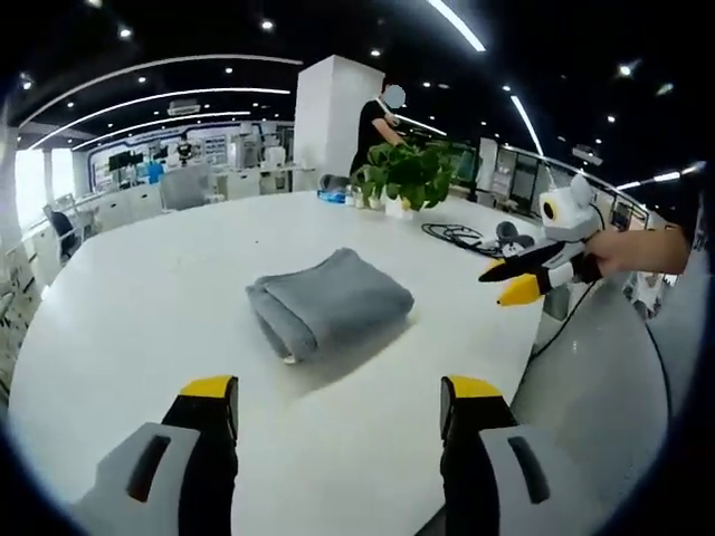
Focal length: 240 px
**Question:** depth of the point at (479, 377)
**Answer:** 0.242 meters

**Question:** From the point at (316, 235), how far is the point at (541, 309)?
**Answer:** 0.584 meters

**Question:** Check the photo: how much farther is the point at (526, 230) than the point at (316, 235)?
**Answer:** 0.450 meters

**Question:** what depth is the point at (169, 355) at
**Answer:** 0.220 meters

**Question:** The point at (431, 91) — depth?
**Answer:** 3.254 meters

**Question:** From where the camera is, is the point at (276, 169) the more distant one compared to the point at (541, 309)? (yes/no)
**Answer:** yes

